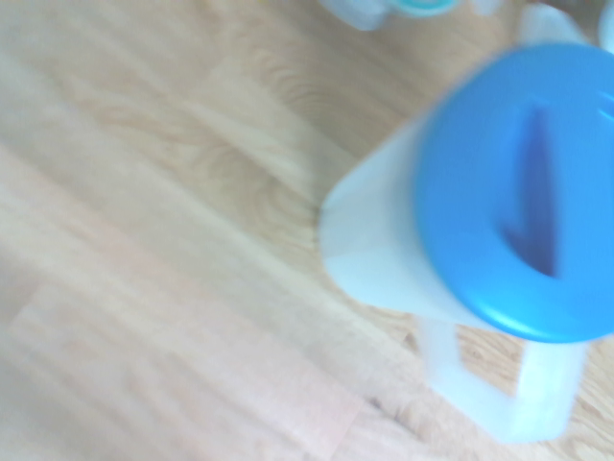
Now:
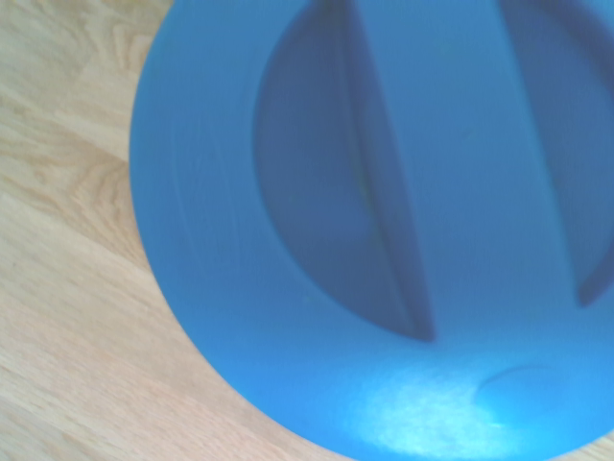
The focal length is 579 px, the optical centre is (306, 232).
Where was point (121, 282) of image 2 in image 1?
[224, 242]
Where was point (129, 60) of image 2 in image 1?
[247, 67]
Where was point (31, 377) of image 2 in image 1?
[148, 308]
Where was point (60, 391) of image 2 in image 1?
[170, 321]
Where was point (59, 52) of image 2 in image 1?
[192, 53]
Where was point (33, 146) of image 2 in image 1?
[165, 126]
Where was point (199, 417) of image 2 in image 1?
[274, 352]
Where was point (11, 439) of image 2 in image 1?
[127, 355]
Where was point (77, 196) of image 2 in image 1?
[196, 170]
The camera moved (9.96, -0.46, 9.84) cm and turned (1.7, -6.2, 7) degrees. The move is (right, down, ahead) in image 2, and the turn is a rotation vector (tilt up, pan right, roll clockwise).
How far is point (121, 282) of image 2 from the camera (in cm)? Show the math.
Match in image 1: (224, 242)
Lens distortion: small
With the camera's turn undone = (224, 242) rotated by (-1.7, 6.2, -7) degrees = (290, 265)
Disparity in x = 290 − 121 = 169 px
Pixels from centre = 290 − 306 = -16 px
Depth = (focal length × move right − pixels from centre × move ahead) / disparity = (579 × 9.96 − (-16) × 9.84) / 169 = (5766.84 − (-157.44)) / 169 = 5924.28 / 169 = 35.1 cm
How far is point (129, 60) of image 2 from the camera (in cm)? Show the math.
Match in image 1: (247, 67)
Lens distortion: small
With the camera's turn undone = (247, 67) rotated by (-1.7, 6.2, -7) degrees = (292, 91)
Disparity in x = 292 − 129 = 163 px
Pixels from centre = 292 − 306 = -14 px
Depth = (focal length × move right − pixels from centre × move ahead) / disparity = (579 × 9.96 − (-14) × 9.84) / 163 = (5766.84 − (-137.76)) / 163 = 5904.6 / 163 = 36.2 cm
